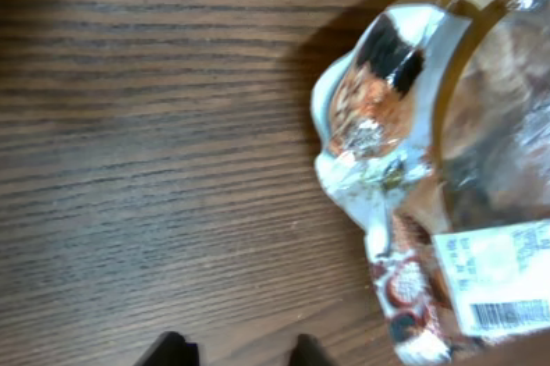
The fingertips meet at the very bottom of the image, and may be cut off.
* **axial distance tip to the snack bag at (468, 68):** 4.4 centimeters
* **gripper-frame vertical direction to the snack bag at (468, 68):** up
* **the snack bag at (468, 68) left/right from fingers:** right: 5.9 centimeters
